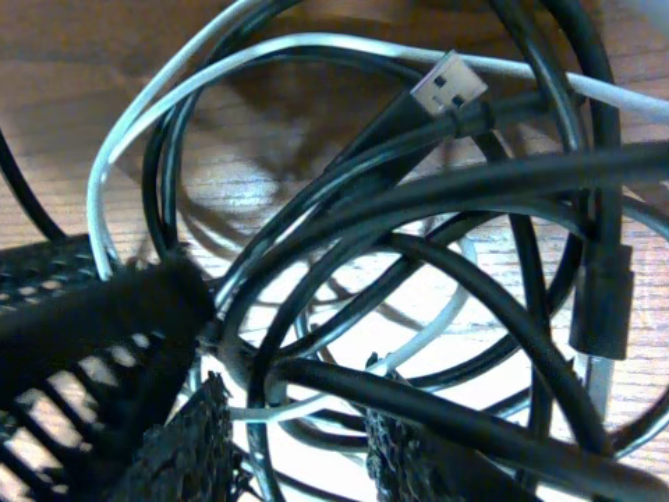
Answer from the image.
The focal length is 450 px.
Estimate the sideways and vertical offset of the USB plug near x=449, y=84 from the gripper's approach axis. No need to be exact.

The alignment correction needed for the USB plug near x=449, y=84 in the end effector's frame is 4 cm to the right and 6 cm up.

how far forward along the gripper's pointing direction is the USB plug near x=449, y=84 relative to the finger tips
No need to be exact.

Looks like 3 cm.

